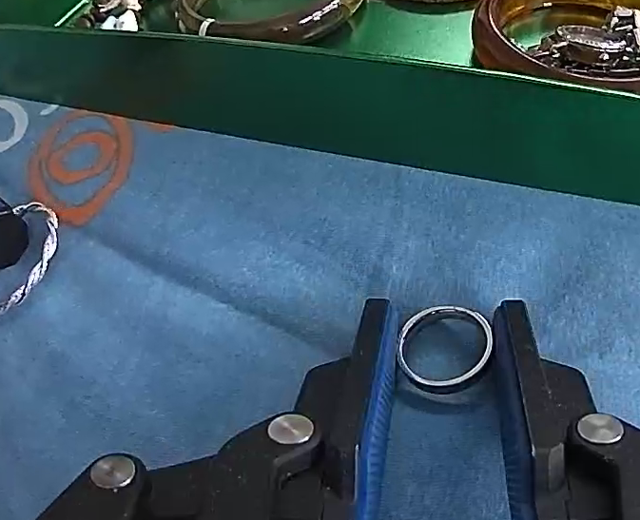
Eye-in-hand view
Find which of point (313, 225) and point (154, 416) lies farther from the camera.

It would be point (313, 225).

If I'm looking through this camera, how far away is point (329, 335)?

13.0 cm from the camera.

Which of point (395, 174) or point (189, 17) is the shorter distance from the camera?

Point (395, 174) is the nearer one.

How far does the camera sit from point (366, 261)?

It's about 13.9 cm away.

